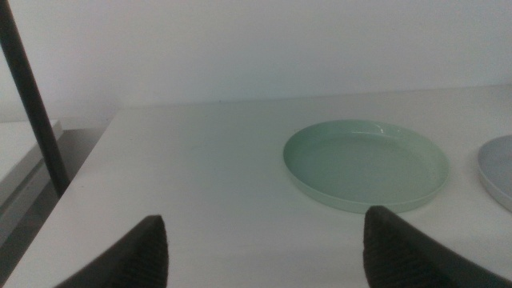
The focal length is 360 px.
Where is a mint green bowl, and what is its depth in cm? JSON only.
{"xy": [367, 163], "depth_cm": 43.6}
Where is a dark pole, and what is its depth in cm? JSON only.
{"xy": [33, 95], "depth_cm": 36.9}
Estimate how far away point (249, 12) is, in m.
0.559
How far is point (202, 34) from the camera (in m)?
0.573
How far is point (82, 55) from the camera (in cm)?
58.3
